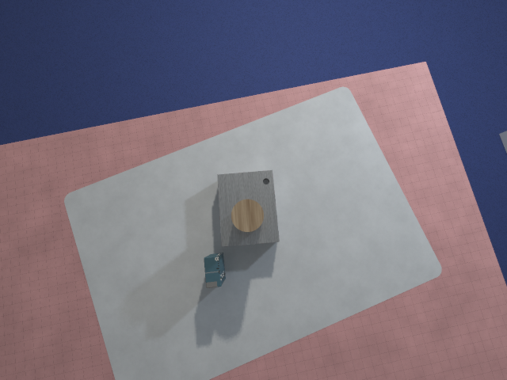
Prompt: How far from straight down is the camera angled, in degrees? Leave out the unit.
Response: 9

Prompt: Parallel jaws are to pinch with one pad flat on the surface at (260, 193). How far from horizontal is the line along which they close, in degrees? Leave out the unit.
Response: 90

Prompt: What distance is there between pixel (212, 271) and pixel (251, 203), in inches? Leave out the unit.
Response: 5.1

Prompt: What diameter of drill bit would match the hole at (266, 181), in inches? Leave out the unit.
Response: 0.4

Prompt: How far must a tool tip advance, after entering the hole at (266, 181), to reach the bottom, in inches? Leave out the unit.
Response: 0.4

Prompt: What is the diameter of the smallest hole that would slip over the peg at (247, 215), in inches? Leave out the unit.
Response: 1.9

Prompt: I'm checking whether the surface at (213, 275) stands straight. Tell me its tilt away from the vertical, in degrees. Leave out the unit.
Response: 90

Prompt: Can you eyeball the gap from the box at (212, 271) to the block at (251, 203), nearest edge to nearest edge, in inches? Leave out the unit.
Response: 0.5

